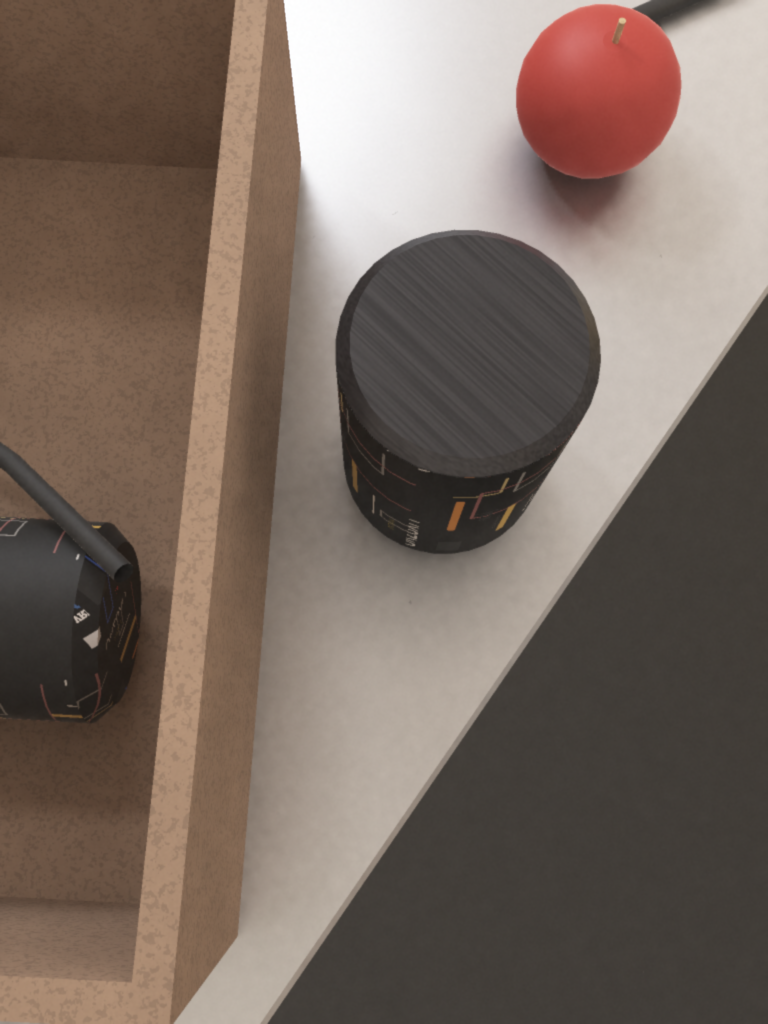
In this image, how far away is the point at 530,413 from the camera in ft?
0.871

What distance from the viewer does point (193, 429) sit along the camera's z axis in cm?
25.2

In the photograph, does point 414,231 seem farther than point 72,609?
Yes

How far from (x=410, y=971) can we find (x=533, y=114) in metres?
0.994

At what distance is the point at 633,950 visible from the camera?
1119 mm

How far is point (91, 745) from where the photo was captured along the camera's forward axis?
1.135 feet

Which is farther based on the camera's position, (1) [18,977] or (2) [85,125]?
(2) [85,125]

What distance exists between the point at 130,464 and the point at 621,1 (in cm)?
29.1

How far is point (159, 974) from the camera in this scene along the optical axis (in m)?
0.221

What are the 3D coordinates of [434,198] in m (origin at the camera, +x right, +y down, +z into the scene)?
(0.021, -0.129, 0.405)

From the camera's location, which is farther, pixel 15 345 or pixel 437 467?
pixel 15 345

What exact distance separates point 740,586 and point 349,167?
965mm

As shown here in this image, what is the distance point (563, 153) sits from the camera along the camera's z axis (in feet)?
1.234

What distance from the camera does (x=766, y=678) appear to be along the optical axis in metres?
1.197

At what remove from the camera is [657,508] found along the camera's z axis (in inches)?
49.08

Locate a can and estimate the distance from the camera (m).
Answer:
(460, 385), 0.267 m

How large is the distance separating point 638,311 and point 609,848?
2.957ft

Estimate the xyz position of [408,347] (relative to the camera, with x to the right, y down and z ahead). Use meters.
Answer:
(0.007, -0.045, 0.270)
